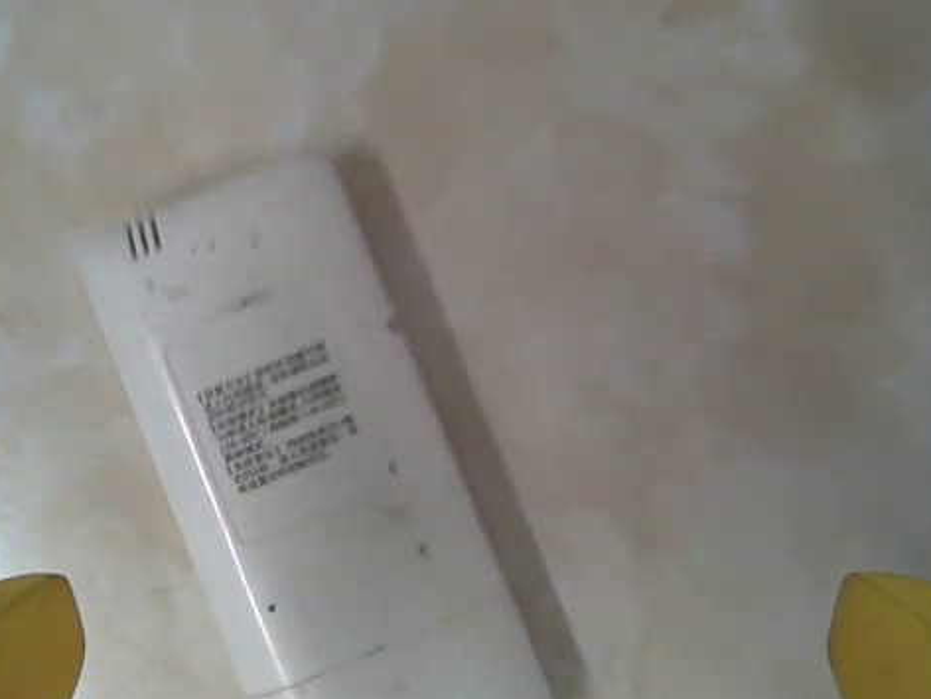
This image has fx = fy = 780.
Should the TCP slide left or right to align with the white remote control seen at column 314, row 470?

Left.

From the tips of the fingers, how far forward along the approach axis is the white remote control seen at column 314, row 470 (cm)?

About 5.0 cm.

